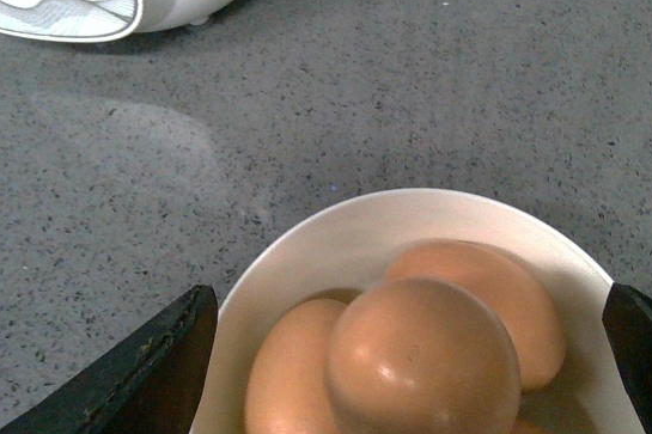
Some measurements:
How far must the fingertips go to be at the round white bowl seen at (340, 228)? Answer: 5.2cm.
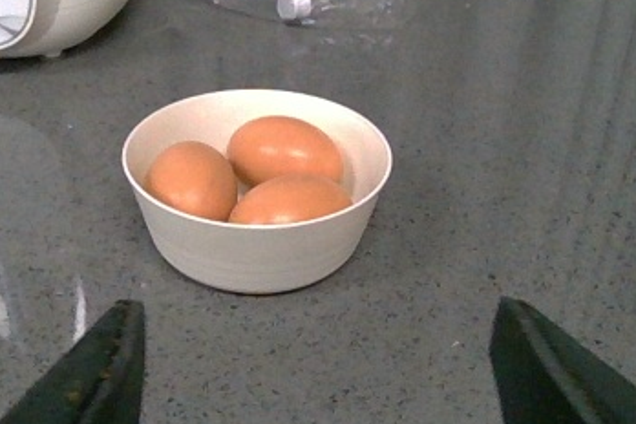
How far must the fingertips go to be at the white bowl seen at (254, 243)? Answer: 18.3cm.
